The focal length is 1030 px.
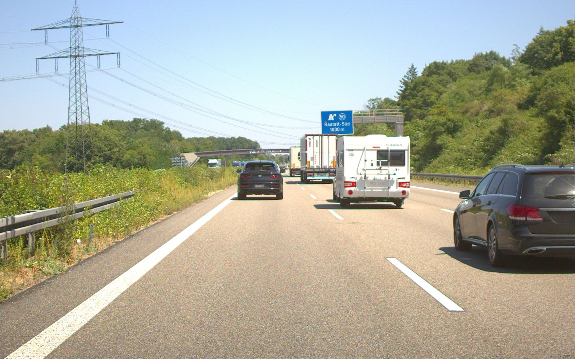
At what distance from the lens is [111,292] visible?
12.3m

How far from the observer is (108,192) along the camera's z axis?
75.2ft

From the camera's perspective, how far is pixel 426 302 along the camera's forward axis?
36.9 feet

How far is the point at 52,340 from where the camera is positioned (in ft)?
29.2

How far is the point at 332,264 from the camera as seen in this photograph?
15.6 m

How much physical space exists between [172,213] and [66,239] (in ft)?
47.2

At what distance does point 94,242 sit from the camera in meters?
19.5

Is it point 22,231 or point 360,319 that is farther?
point 22,231

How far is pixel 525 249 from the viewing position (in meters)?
13.6

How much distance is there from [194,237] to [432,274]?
8098mm

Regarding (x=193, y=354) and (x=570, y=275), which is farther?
(x=570, y=275)

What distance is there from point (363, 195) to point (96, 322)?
78.4 feet

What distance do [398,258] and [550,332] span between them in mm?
7045

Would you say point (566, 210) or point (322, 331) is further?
point (566, 210)

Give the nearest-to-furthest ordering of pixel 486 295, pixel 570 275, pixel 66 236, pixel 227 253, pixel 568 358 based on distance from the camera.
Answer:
1. pixel 568 358
2. pixel 486 295
3. pixel 570 275
4. pixel 66 236
5. pixel 227 253

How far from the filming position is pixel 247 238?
20970 millimetres

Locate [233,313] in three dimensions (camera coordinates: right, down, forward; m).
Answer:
(-0.53, 1.39, 10.47)

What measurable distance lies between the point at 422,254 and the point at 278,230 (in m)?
7.00

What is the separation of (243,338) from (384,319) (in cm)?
170

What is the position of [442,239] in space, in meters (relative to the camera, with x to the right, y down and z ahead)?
(3.08, 1.25, 20.15)

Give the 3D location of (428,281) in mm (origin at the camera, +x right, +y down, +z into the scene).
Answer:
(1830, 1355, 13167)

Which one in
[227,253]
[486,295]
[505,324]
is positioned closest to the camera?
[505,324]

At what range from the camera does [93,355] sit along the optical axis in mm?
8117
